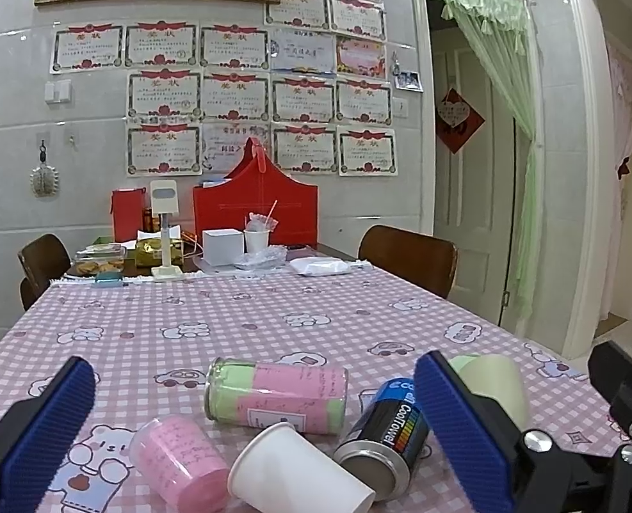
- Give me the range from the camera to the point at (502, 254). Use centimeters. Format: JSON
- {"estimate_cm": 231.3}
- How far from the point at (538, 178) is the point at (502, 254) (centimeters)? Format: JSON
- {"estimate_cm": 53.1}
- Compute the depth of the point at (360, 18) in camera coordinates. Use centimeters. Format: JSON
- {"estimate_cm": 148.7}
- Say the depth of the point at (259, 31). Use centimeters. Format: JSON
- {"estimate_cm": 134.8}
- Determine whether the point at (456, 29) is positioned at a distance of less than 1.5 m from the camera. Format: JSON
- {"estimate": false}
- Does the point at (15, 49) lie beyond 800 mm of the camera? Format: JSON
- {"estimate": true}
